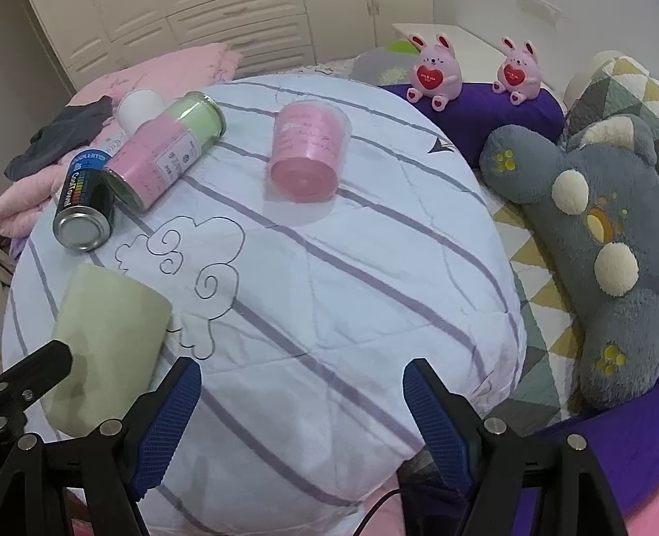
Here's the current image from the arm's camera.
What distance separates the spot at (494,381) from the camera?
Options: 0.135 meters | 0.206 meters
0.206 meters
How far away from the viewer does the spot at (184,286) sit?
Options: 0.382 meters | 0.228 meters
0.228 meters
Can you estimate how far the spot at (361,279) is from the spot at (274,20)?
Options: 10.111 meters | 5.825 meters | 3.356 meters | 1.934 meters
1.934 meters
Give me the range from the camera to the spot at (33,210).
Options: 0.467 meters | 0.744 meters
0.744 meters
Out of the spot at (79,344) and the spot at (274,20), which one is the farther away?
Options: the spot at (274,20) | the spot at (79,344)
the spot at (274,20)
At what distance from the camera does the spot at (266,11) appear?
Options: 1.392 meters | 0.702 meters
1.392 meters
What depth does the camera see the spot at (361,279) at?
Options: 0.216 meters | 0.453 meters
0.216 meters
